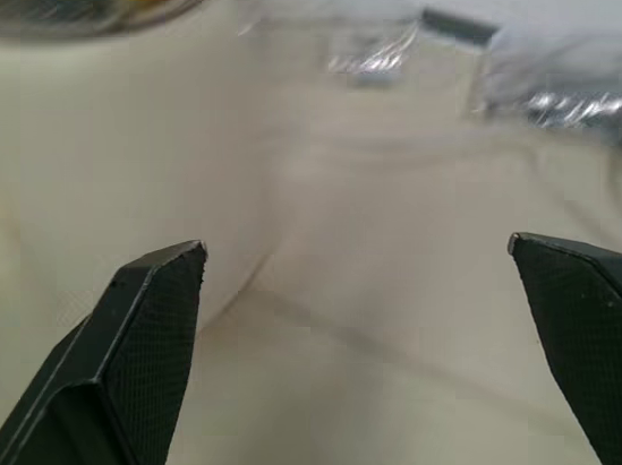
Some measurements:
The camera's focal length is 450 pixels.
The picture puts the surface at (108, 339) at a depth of 6.2 cm.
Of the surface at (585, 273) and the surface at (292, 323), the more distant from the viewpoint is the surface at (292, 323).
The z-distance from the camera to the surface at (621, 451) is 6.8 cm.
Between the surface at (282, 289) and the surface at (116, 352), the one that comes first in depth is the surface at (116, 352).
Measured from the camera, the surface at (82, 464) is 5.9 cm away.
